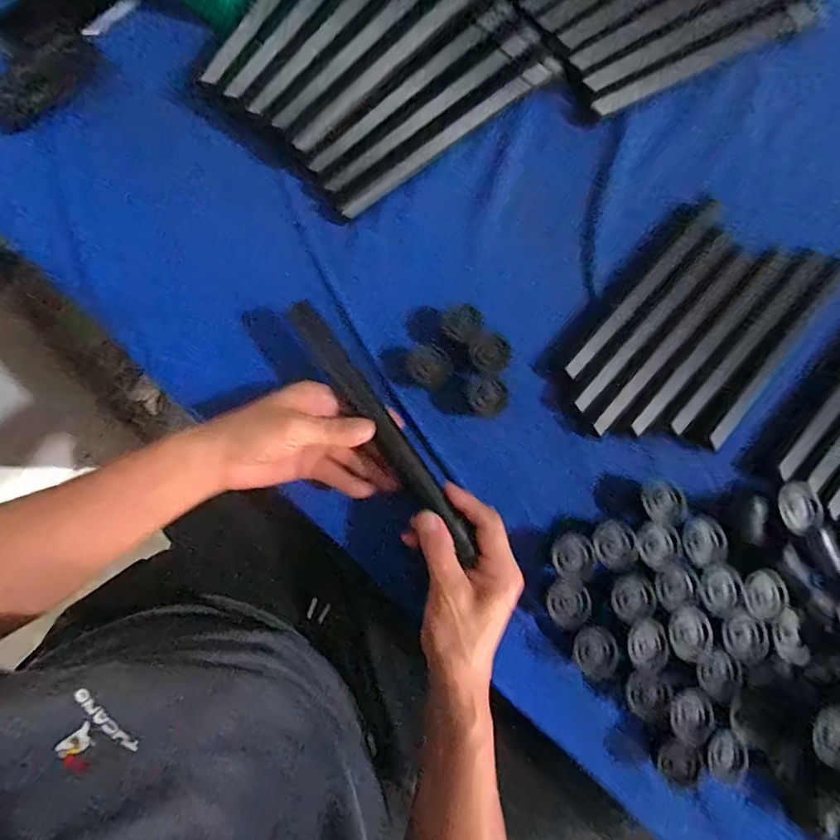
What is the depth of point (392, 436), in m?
0.384
